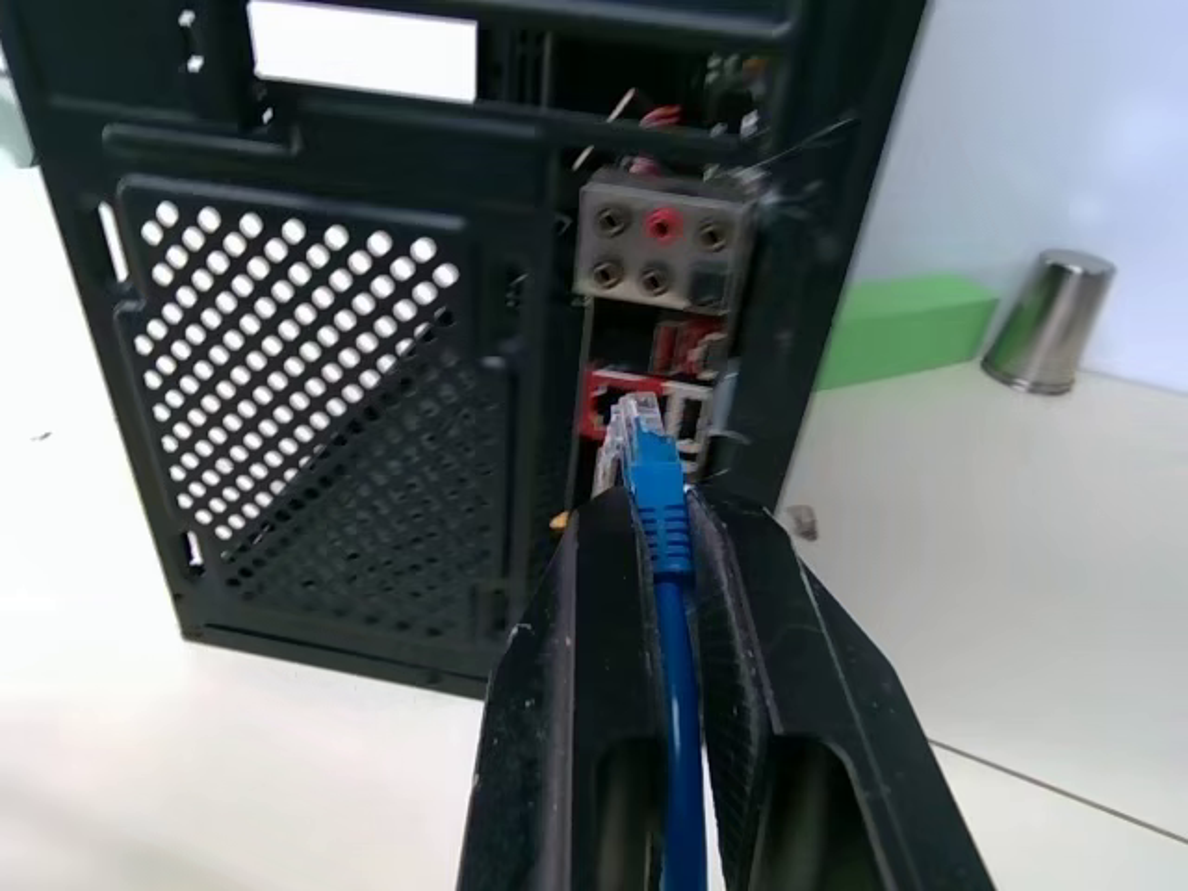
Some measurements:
Query: Is the silver cup at [1033, 357]'s width under 10 cm?
Result: yes
Query: What's the real length of the silver cup at [1033, 357], longest dimension?
Result: 9 cm
Query: How far does the silver cup at [1033, 357] lie from the point of view of this shot?
Result: 48 cm
Query: What's the distance to the port at [613, 218] from the camera position?
Result: 16 cm
